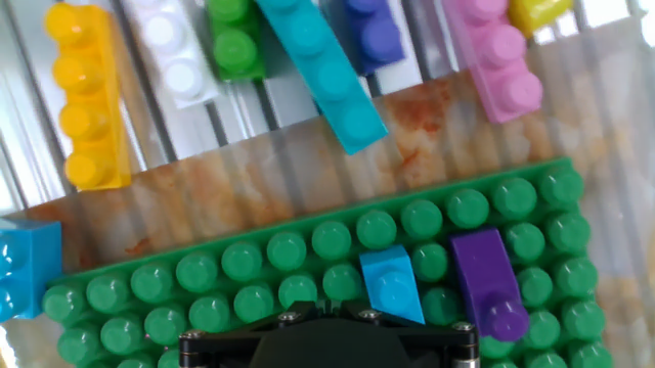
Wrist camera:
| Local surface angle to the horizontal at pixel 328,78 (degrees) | 3 |
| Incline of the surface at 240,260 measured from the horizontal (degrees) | 3 |
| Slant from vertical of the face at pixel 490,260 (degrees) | 65 |
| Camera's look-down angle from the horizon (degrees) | 85 |
